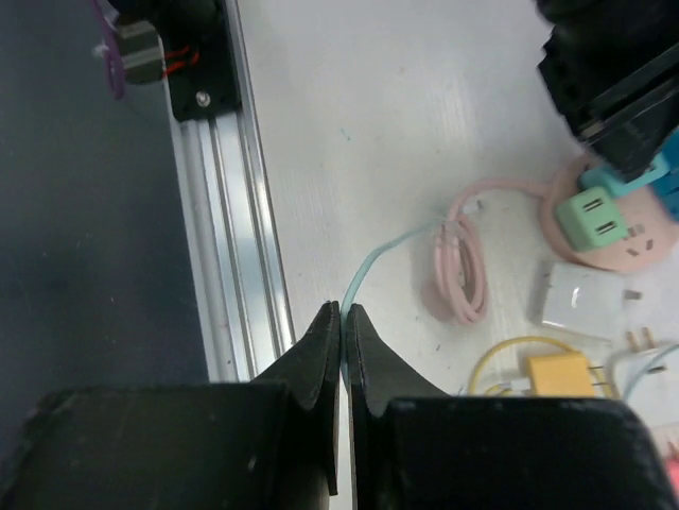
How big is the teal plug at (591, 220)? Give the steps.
Physical size ~ 4.2 cm
Edge pixels: (564, 234), (616, 208)
Apparent size = sqrt((616 - 564)**2 + (234 - 208)**2) = 58 px
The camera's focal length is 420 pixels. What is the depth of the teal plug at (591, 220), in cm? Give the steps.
Depth = focal length * physical size / apparent size = 420 * 4.2 / 58 = 30.4 cm
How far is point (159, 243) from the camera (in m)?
0.414
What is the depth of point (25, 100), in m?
0.447
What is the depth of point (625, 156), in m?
0.255
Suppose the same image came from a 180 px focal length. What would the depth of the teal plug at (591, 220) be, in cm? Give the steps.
Depth = focal length * physical size / apparent size = 180 * 4.2 / 58 = 13.0 cm
